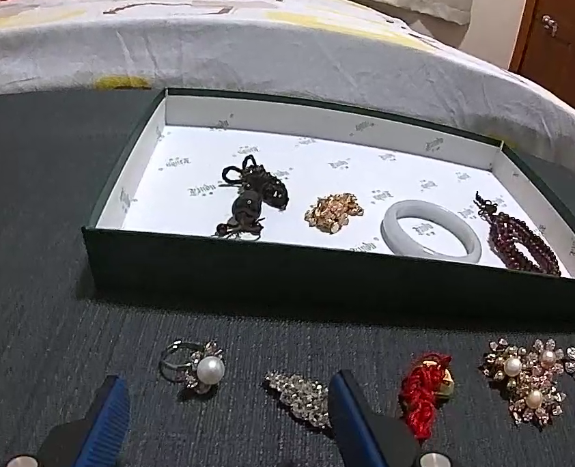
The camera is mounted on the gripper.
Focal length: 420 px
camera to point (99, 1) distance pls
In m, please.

Close to 0.736 m.

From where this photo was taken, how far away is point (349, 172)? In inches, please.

Point (349, 172) sits about 12.8 in away.

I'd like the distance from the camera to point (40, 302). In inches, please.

It's roughly 6.8 in from the lens.

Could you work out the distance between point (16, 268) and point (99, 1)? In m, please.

0.800 m

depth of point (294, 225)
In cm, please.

Maybe 25.1 cm.

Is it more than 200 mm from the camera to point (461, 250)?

yes

